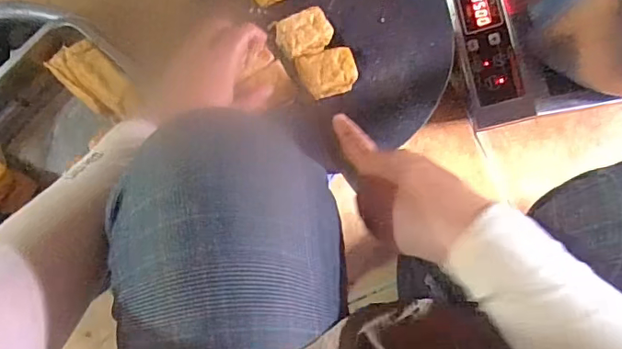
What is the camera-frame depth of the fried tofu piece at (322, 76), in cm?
51.7
